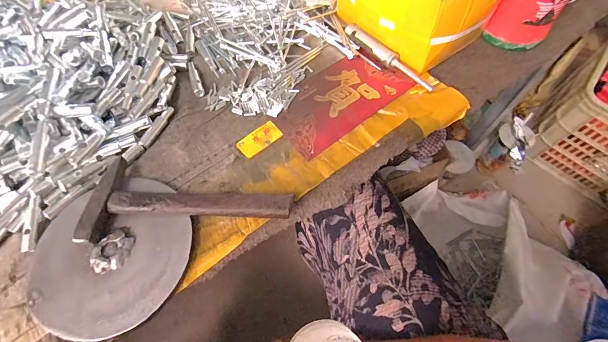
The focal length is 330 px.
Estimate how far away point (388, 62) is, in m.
0.384
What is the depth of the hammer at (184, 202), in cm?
29.0
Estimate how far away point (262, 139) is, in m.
0.340
